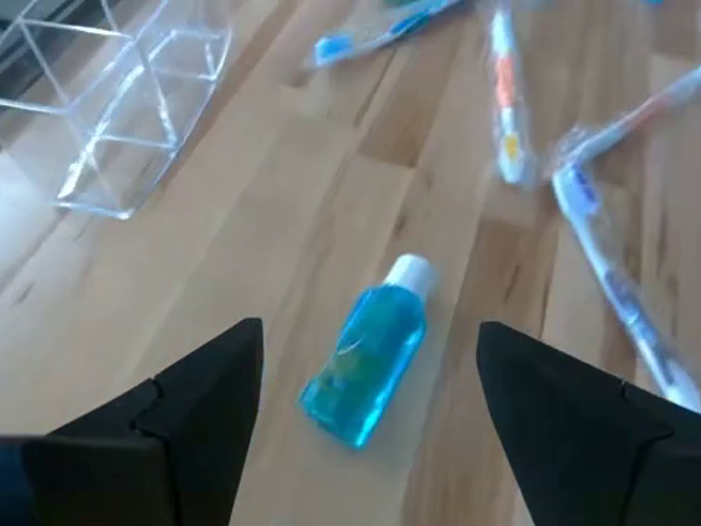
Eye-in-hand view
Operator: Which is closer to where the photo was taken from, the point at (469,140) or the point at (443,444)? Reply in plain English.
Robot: In the comparison between the point at (469,140) and the point at (443,444), the closer to the camera is the point at (443,444).
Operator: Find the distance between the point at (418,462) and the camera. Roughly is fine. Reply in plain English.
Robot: The depth of the point at (418,462) is 0.20m.
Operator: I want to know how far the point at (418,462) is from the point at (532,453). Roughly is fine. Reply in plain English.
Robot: The vector from the point at (418,462) to the point at (532,453) has a length of 0.13m.
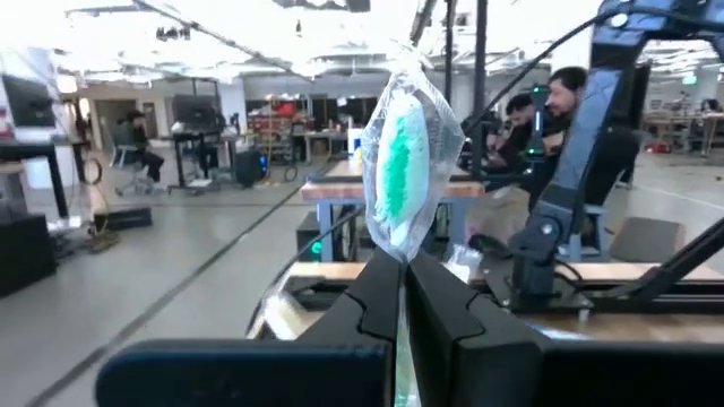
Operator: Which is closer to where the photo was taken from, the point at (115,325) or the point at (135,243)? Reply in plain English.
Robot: In the comparison between the point at (115,325) and the point at (135,243), the closer to the camera is the point at (115,325).
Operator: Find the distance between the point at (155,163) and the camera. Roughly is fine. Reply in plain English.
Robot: The depth of the point at (155,163) is 4.46m.
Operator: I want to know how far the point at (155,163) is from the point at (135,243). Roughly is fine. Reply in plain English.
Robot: The vector from the point at (155,163) to the point at (135,243) has a length of 1.51m.
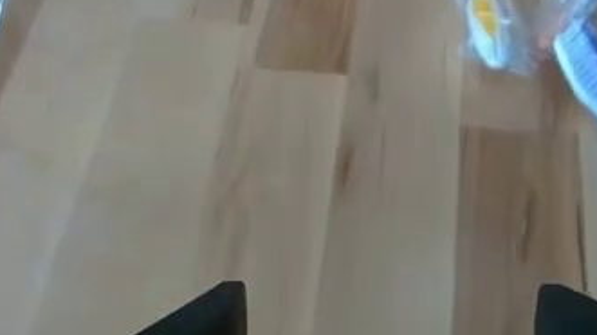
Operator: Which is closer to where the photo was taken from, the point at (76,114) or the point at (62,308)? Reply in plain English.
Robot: In the comparison between the point at (76,114) and the point at (62,308), the closer to the camera is the point at (62,308).
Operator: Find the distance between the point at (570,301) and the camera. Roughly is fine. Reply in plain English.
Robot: The depth of the point at (570,301) is 0.09m.
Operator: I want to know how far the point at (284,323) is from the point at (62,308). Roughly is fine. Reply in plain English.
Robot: The vector from the point at (284,323) to the point at (62,308) has a length of 0.07m.
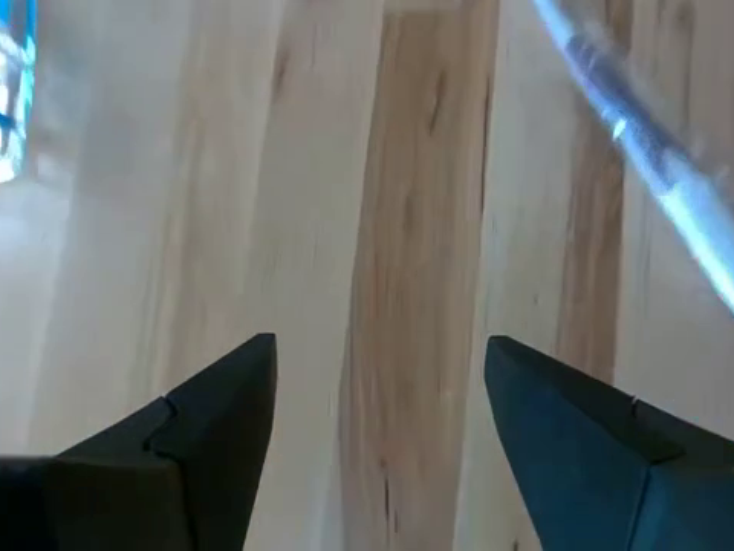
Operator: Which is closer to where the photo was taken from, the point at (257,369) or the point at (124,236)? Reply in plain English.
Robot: In the comparison between the point at (257,369) and the point at (124,236), the closer to the camera is the point at (257,369).
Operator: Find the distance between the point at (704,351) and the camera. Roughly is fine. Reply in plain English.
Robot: The depth of the point at (704,351) is 0.16m.
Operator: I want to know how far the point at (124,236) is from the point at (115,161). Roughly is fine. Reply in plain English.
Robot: The vector from the point at (124,236) to the point at (115,161) has a length of 0.04m.
